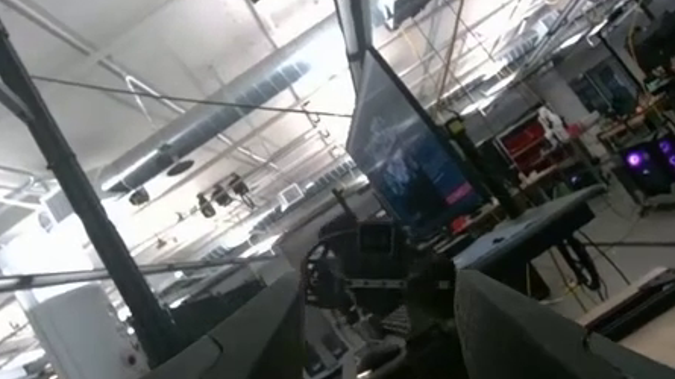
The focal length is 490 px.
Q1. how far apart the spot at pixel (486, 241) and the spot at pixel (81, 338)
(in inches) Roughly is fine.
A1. About 143 inches.

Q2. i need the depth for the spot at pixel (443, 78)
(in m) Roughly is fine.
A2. About 4.77 metres.

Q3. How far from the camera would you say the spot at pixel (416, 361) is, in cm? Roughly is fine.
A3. About 73 centimetres.

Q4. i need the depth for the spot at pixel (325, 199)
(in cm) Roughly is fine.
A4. About 496 centimetres.

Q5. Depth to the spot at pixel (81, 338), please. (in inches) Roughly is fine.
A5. About 151 inches.

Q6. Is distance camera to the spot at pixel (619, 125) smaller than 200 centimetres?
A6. No.

